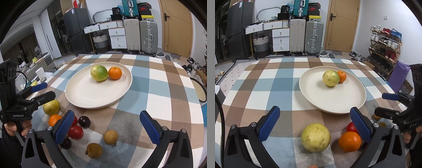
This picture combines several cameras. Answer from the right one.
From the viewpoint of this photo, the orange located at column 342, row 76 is 25.8 cm away.
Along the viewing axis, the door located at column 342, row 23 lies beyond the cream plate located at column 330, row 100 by 152.6 cm.
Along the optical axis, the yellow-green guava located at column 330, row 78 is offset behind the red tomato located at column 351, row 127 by 8.8 cm.
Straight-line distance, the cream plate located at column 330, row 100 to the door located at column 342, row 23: 233.9 cm.
